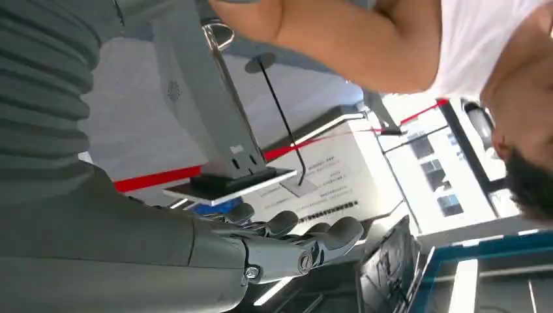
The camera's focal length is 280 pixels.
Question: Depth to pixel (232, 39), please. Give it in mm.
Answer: 2076 mm or so.

